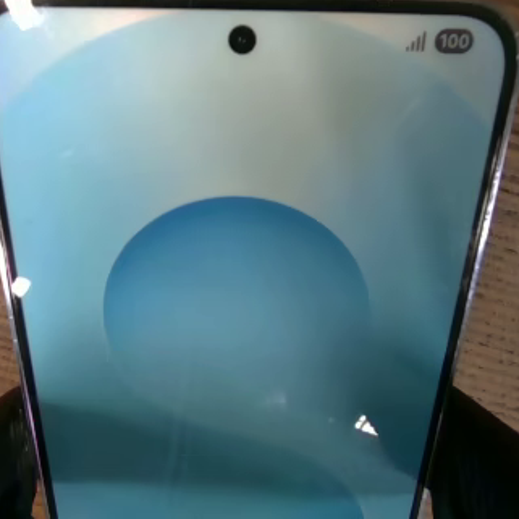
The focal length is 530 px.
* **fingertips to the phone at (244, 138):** 2.1 inches
